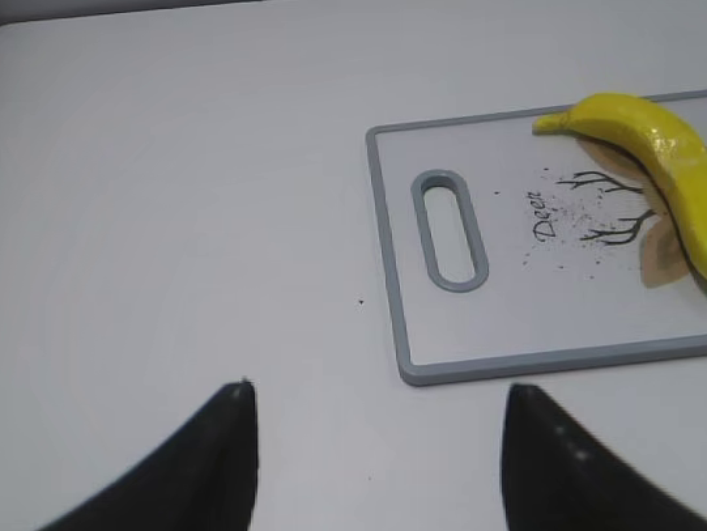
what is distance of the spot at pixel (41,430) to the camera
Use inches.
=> About 14.6 in.
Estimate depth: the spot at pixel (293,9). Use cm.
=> About 63.5 cm.
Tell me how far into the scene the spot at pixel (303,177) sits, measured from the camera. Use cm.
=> I'd say 48.7 cm.
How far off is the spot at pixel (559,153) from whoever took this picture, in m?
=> Roughly 0.478 m from the viewpoint.
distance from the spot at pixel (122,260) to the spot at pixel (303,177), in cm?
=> Close to 14.3 cm.
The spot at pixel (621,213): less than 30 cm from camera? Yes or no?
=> no
